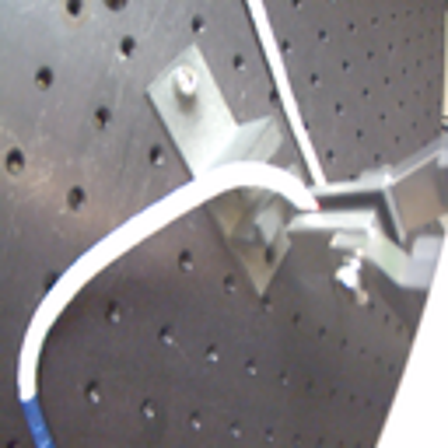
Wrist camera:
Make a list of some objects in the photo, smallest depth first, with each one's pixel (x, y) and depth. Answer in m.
white tube: [208, 187], 0.119 m
silver metal screw: [187, 78], 0.142 m
metal bracket: [187, 96], 0.146 m
white tube: [260, 19], 0.172 m

